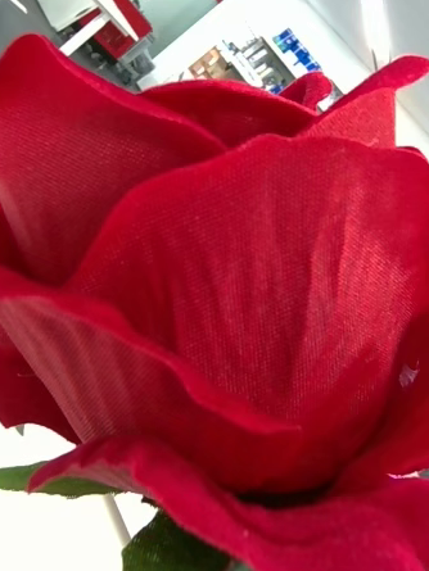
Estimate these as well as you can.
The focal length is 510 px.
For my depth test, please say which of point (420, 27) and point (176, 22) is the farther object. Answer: Point (176, 22)
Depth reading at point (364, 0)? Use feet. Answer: 15.0 feet
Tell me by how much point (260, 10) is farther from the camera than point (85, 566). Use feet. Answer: 17.8 feet
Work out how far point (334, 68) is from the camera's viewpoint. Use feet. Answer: 18.3 feet
